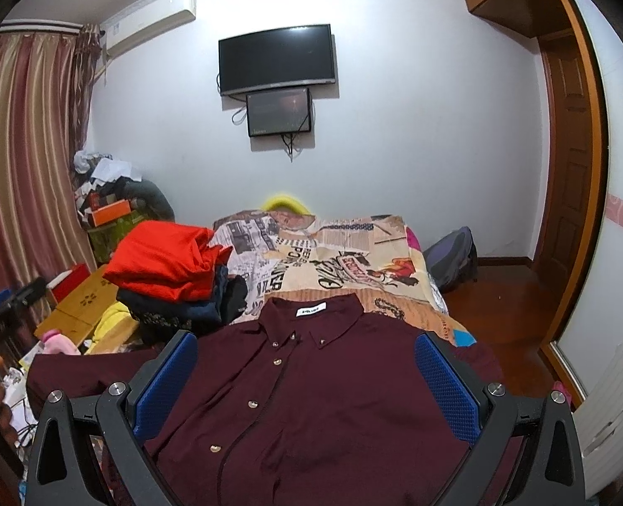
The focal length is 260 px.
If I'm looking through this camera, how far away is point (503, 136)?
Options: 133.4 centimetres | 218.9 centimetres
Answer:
133.4 centimetres
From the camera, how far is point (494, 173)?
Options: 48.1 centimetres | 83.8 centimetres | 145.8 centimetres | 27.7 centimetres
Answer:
145.8 centimetres
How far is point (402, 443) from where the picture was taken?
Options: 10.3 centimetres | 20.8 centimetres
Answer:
20.8 centimetres
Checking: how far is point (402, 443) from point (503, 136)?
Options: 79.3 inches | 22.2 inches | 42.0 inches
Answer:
79.3 inches
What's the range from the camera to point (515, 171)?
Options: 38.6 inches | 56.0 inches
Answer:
56.0 inches
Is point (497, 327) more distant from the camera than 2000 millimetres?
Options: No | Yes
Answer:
No
